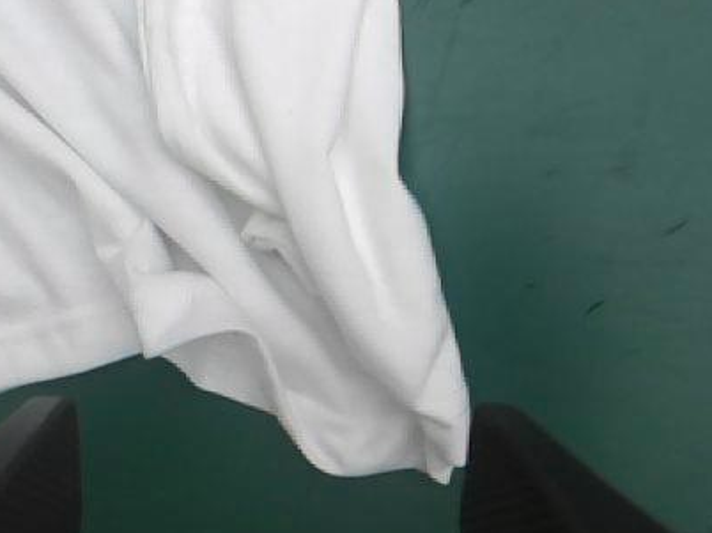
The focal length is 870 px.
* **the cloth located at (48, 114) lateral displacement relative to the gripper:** Left 0.074m
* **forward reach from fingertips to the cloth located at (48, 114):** 0.190m
